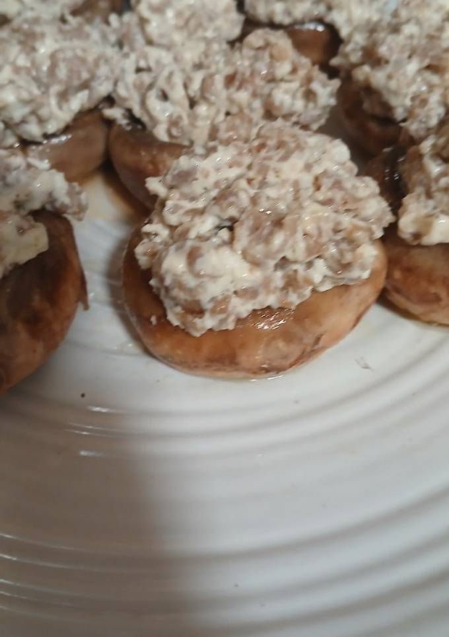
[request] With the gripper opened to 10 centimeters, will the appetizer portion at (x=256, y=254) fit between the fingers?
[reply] Yes
